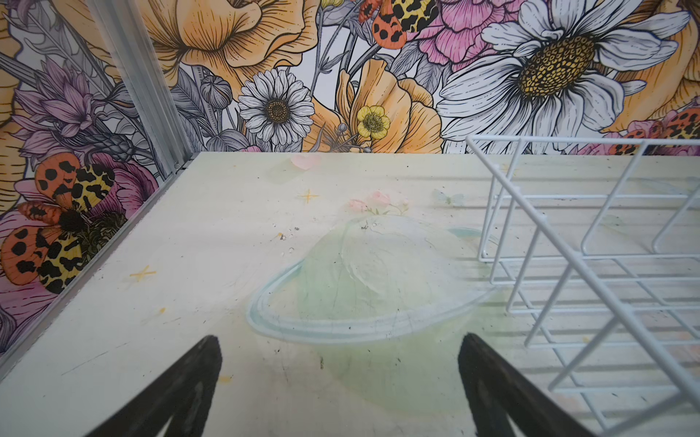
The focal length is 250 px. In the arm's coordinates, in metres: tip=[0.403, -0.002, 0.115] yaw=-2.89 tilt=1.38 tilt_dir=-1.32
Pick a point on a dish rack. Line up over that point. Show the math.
Dish rack: at (623, 313)
Spot straight below the gripper: (338, 433)
Offset right in the picture: about 0.108 m
Offset up in the picture: about 0.006 m
Picture right, in the arm's axes = (cos(yaw), sin(yaw)) = (cos(-2.89), sin(-2.89)) = (-0.969, -0.249)
Picture up, in the arm's axes = (-sin(yaw), cos(yaw)) = (0.249, -0.969)
Move = offset right * picture right + offset up * picture up = 0.108 * (-0.969, -0.249) + 0.006 * (0.249, -0.969) = (-0.103, -0.033) m
Goal = tip + move = (0.403, -0.002) + (-0.103, -0.033) = (0.300, -0.035) m
Length of the move = sqrt((-0.103)^2 + (-0.033)^2) = 0.108 m
Lined up before moving (within 0.02 m)? 0.108 >= 0.02, so no
